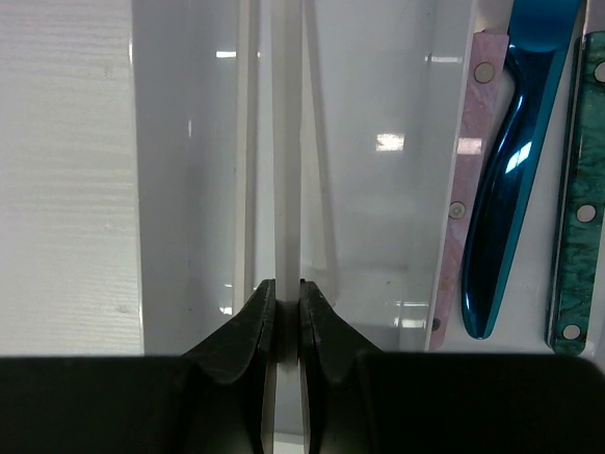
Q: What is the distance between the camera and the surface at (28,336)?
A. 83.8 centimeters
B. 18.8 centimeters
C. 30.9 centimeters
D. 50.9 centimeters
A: B
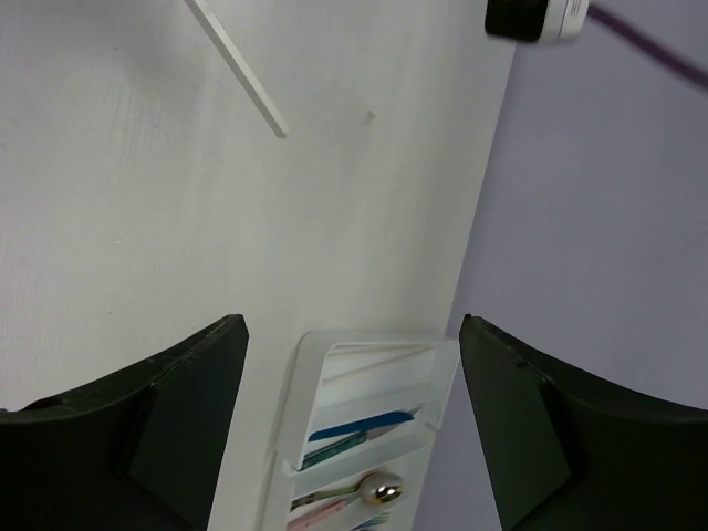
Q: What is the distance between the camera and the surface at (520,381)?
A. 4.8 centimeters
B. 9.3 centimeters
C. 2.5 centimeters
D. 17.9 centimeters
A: B
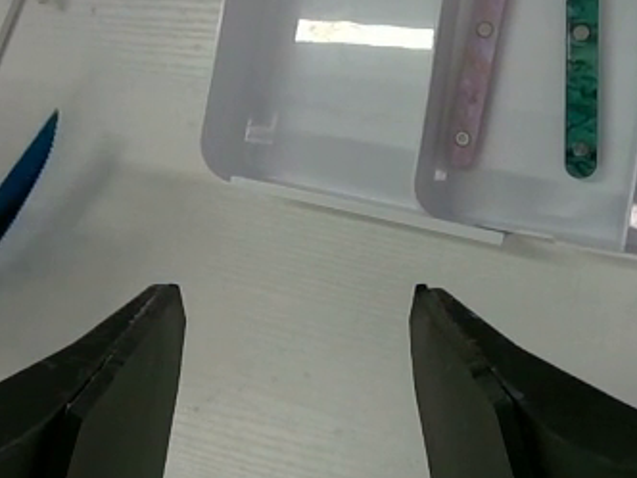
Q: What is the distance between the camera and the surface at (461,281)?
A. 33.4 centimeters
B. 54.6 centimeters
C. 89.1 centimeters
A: A
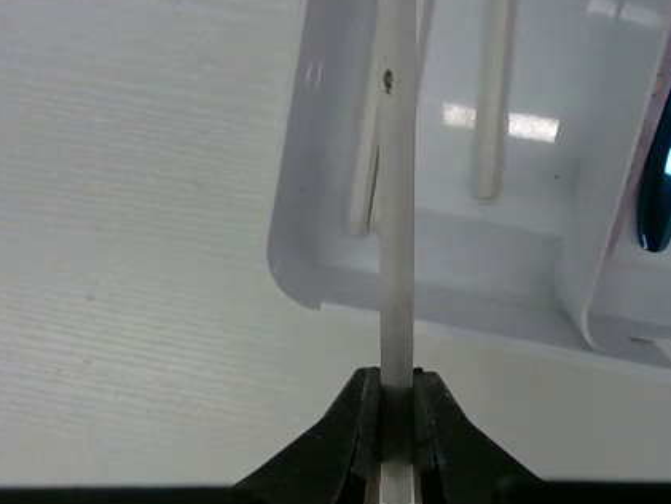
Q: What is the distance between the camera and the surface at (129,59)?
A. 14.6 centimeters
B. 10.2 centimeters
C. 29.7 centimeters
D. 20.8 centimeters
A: D
